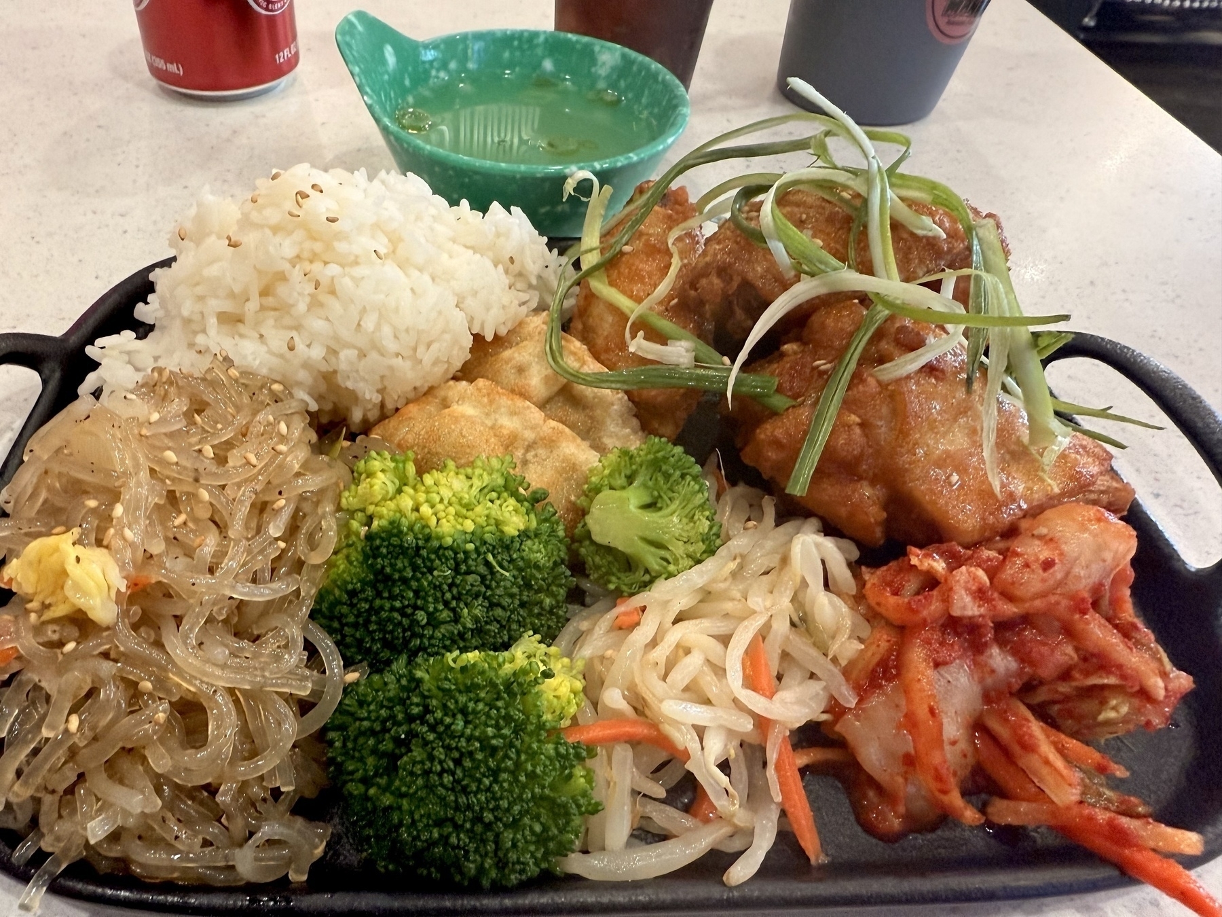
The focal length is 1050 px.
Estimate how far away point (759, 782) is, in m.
0.22
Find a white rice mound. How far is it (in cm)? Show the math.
Location: (336, 289)
Endpoints: (87, 348), (560, 263)
Size in pixels = √((560 - 87)² + (348 - 263)²) = 481 px
Physical size ≈ 11.5 cm
Depth = focal length · physical size / size in pixels = 1050 · 11.5 / 481 = 25.1 cm
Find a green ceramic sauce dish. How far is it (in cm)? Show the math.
Location: (516, 114)
Endpoints: (352, 77), (672, 143)
Size in pixels = √((672 - 352)² + (143 - 77)²) = 327 px
Physical size ≈ 10.5 cm
Depth = focal length · physical size / size in pixels = 1050 · 10.5 / 327 = 33.7 cm
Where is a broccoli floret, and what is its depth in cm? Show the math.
Location: (464, 764)
Endpoints: (331, 774), (593, 754)
Size in pixels = √((593 - 331)² + (774 - 754)²) = 263 px
Physical size ≈ 5.1 cm
Depth = focal length · physical size / size in pixels = 1050 · 5.1 / 263 = 20.4 cm
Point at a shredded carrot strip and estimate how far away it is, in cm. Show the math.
Location: (782, 756)
Endpoints: (753, 638), (814, 861)
Size in pixels = √((814 - 753)² + (861 - 638)²) = 231 px
Physical size ≈ 4.8 cm
Depth = focal length · physical size / size in pixels = 1050 · 4.8 / 231 = 21.8 cm
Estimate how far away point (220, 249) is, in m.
0.25
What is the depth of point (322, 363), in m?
0.25
